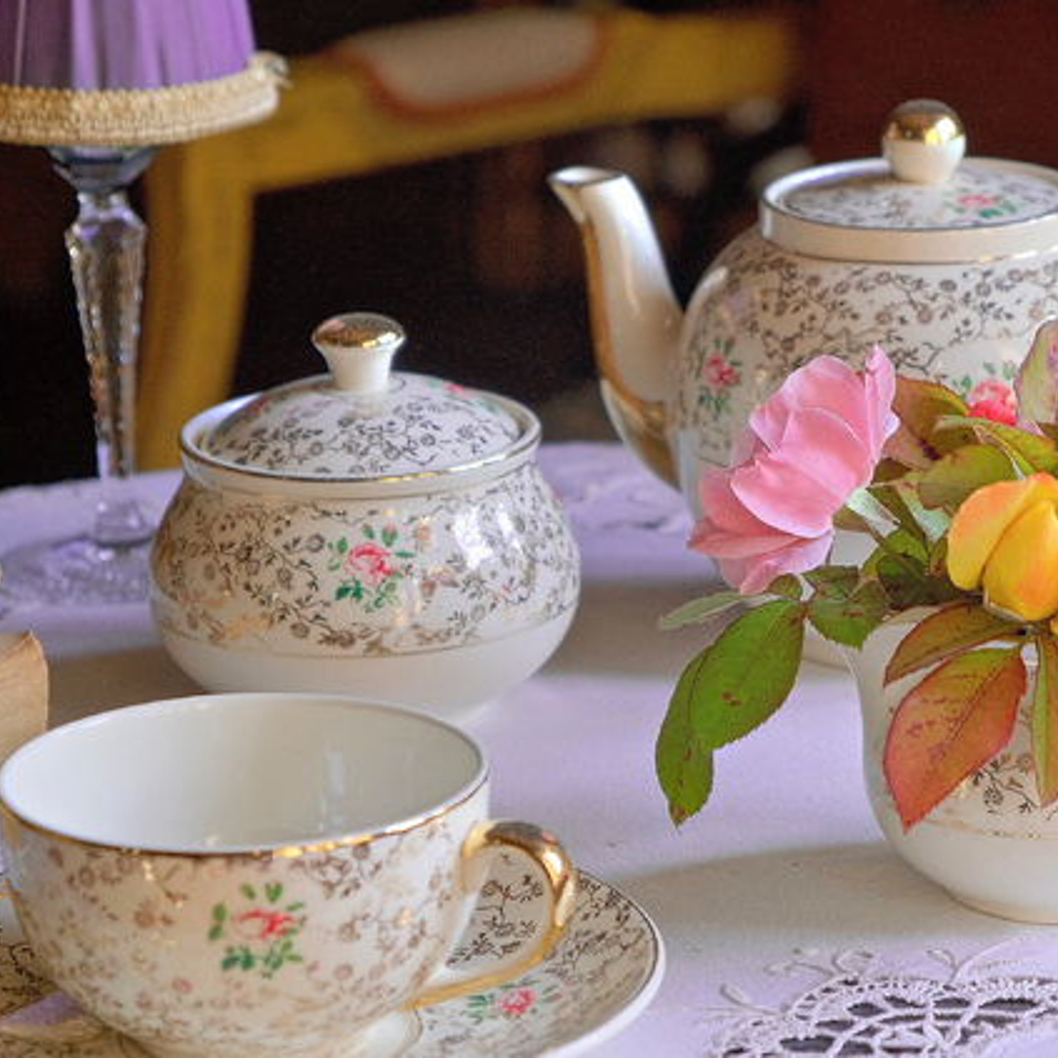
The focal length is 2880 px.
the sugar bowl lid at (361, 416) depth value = 0.782m
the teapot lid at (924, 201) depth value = 0.851m
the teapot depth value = 0.826m
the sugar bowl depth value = 0.769m
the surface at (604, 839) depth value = 0.739m
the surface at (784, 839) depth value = 0.738m
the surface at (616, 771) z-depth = 0.778m
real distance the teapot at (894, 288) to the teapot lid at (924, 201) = 0.039m
